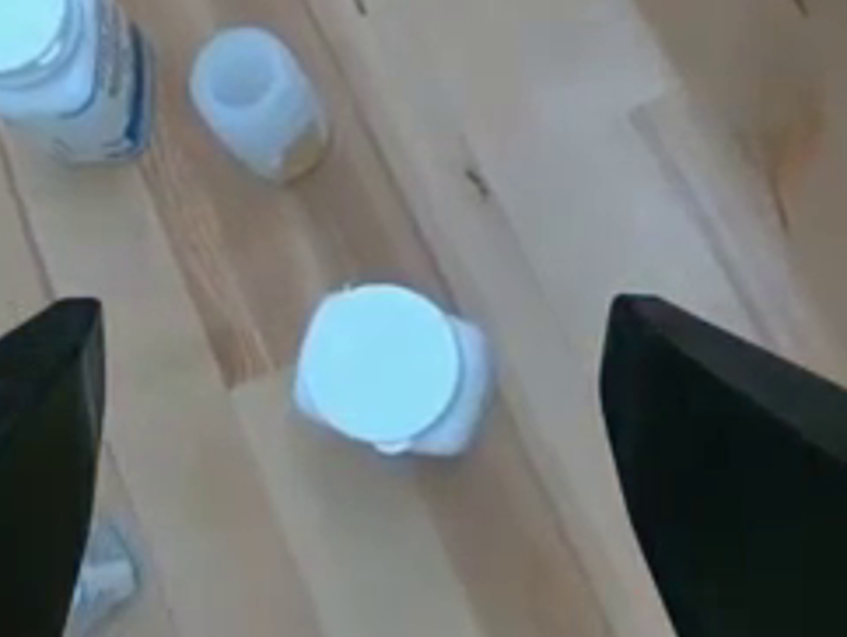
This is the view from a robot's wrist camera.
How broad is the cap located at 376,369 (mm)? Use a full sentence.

The cap located at 376,369 is approximately 40 mm in width.

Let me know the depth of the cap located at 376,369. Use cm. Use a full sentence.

The distance from the camera to the cap located at 376,369 is 28.2 cm.

